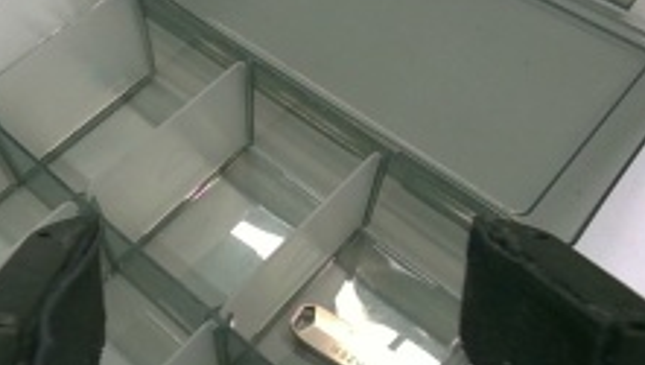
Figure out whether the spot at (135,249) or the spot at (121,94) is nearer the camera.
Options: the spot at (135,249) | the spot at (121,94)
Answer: the spot at (135,249)
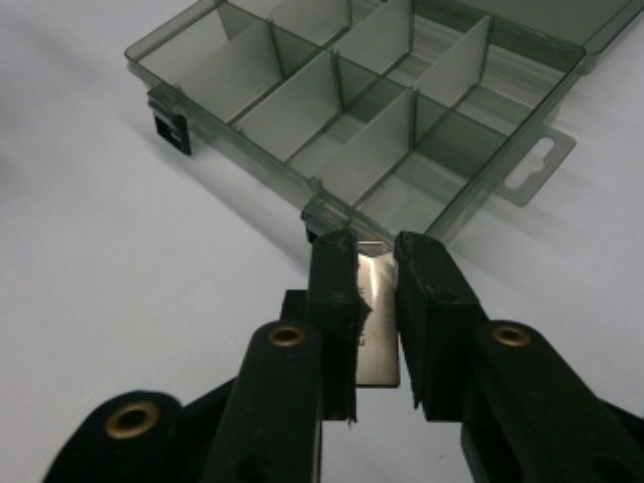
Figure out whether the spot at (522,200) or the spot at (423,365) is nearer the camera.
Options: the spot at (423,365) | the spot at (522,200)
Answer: the spot at (423,365)
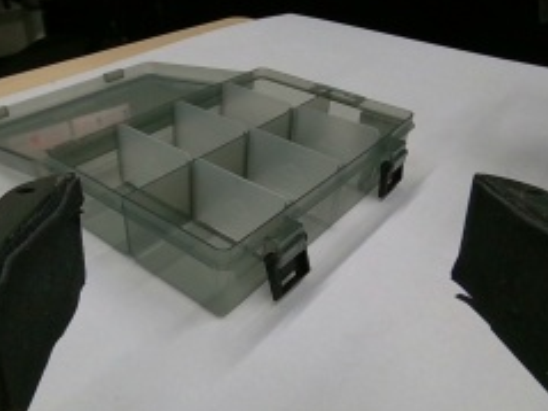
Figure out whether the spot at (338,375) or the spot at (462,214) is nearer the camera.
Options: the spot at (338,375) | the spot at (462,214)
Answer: the spot at (338,375)
